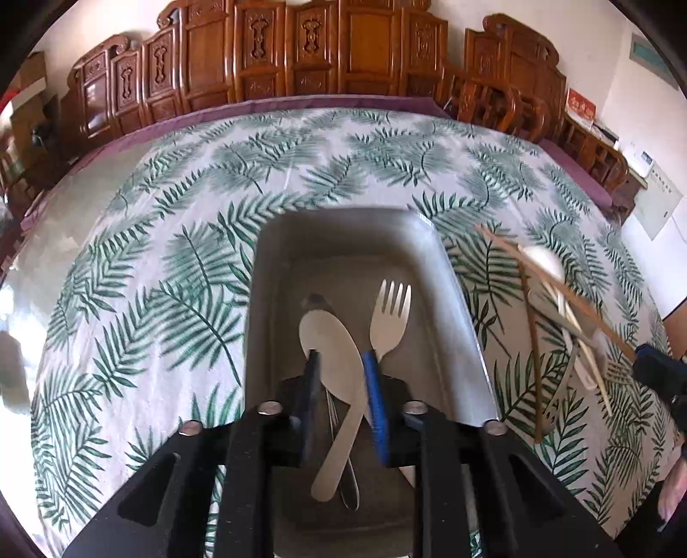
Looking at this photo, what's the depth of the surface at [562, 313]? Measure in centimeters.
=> Close to 19.7 cm.
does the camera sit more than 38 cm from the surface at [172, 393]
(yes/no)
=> No
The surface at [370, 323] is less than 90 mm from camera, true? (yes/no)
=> No
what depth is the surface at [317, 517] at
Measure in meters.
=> That's 0.114 m.
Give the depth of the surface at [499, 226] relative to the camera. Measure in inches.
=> I'd estimate 10.6 in.
